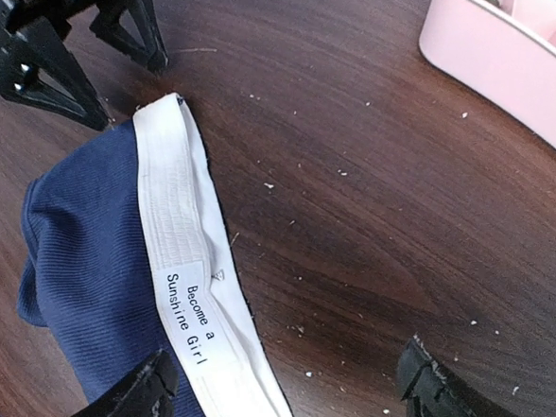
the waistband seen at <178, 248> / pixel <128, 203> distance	4.0 centimeters.
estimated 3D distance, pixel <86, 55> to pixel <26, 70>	13.3 centimeters.
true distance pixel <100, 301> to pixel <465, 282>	21.3 centimeters.
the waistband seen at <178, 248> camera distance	17.1 centimeters.
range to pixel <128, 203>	17.1 centimeters.
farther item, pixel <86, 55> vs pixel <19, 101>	Pixel <86, 55>.
